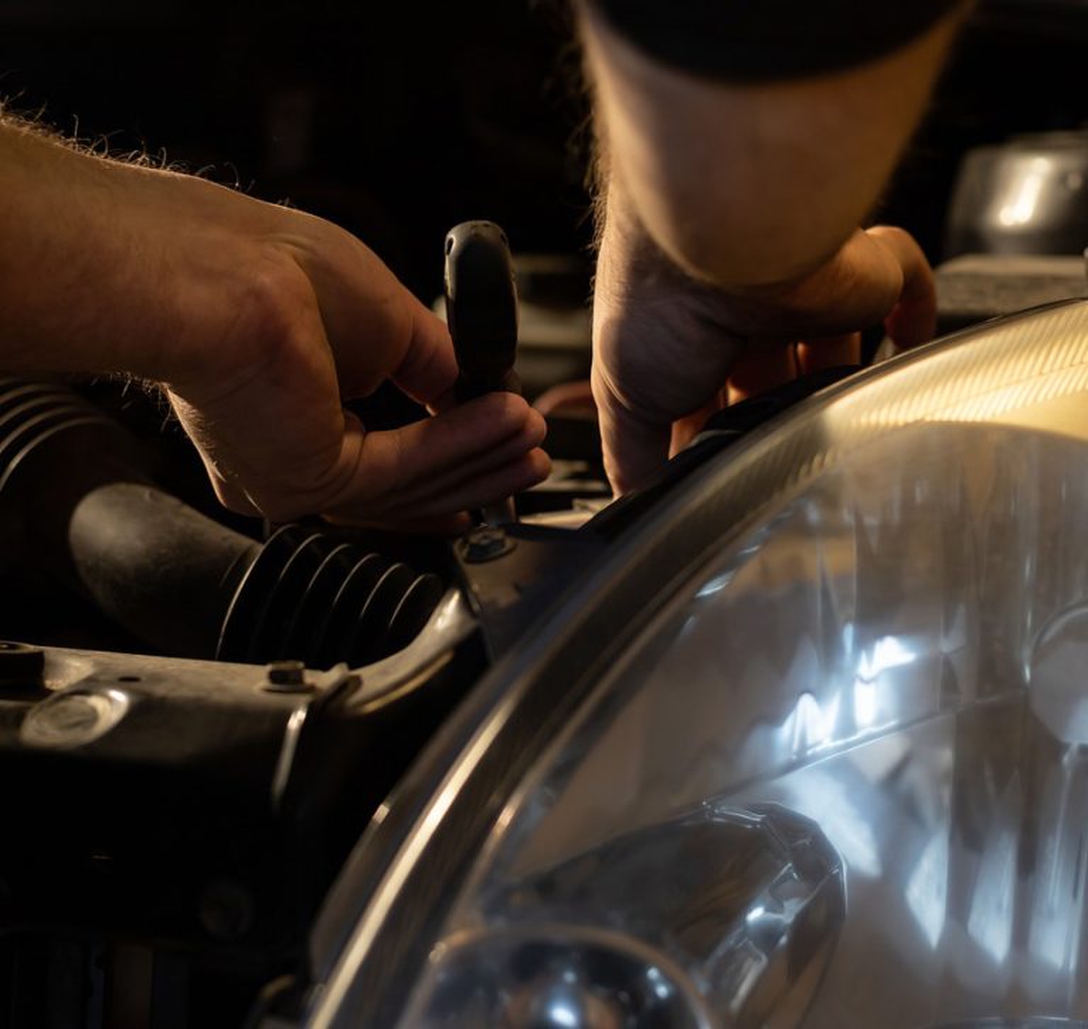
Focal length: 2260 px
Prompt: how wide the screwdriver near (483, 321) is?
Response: About 27 millimeters

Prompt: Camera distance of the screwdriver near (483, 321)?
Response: About 898 millimeters

